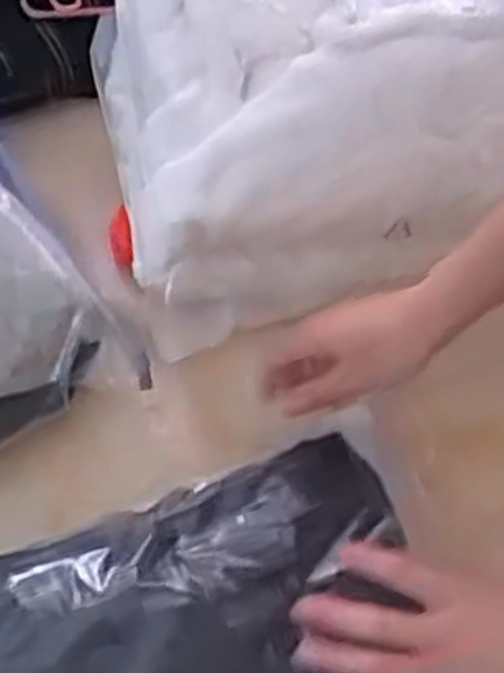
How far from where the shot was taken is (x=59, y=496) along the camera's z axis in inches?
27.96

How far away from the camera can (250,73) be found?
67.1 cm

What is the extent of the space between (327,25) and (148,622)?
0.411m

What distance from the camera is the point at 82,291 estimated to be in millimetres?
675

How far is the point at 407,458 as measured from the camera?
0.728 m

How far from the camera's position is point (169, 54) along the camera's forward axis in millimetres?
686

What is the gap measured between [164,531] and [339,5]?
1.238 feet

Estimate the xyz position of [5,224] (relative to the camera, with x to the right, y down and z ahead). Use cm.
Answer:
(-17.1, -7.8, 67.8)

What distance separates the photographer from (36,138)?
0.821 metres

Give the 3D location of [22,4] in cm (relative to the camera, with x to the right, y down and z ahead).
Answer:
(-18.5, -26.7, 77.6)

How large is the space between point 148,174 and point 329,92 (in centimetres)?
13.6

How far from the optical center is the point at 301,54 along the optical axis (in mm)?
674

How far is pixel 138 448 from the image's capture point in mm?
724

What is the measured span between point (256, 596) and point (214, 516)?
0.185ft

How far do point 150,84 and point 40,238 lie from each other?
0.439ft

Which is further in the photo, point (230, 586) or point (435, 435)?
point (435, 435)

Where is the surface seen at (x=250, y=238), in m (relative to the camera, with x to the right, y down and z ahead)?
(-0.001, -0.066, 0.661)

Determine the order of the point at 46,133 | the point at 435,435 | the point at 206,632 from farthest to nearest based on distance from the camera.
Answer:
the point at 46,133 → the point at 435,435 → the point at 206,632

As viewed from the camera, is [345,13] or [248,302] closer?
[345,13]

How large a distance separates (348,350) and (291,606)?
16.1cm

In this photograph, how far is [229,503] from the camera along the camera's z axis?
64.3 centimetres

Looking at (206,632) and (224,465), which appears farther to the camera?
(224,465)

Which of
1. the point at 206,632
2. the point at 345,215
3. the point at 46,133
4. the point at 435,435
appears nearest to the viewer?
the point at 206,632
